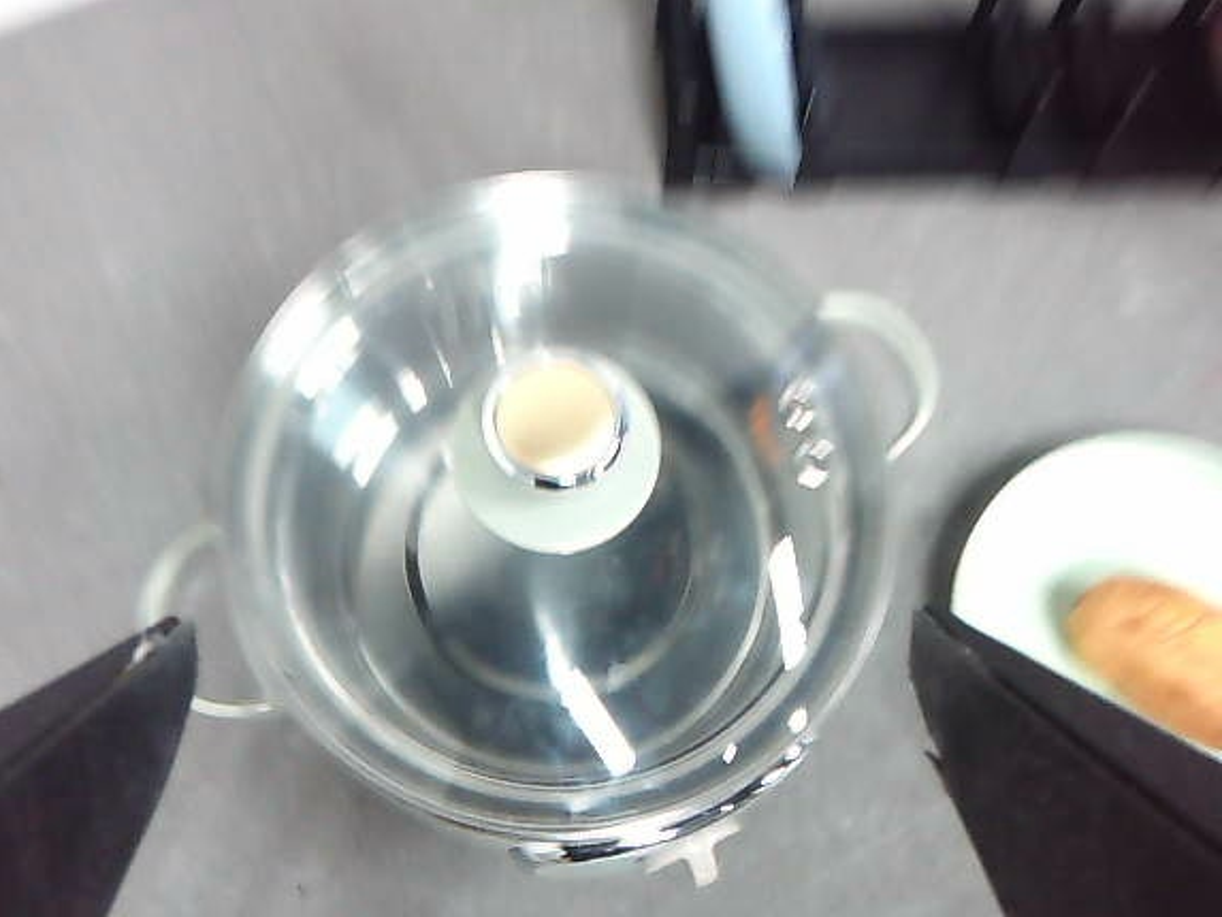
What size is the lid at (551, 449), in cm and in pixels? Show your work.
Physical span ≈ 25.0 cm
Edge pixels: (543, 175), (563, 842)
Span in the image = sqrt((563 - 543)^2 + (842 - 175)^2) = 667 px
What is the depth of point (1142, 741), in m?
0.083
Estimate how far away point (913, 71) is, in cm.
60.7
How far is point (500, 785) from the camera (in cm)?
32.6
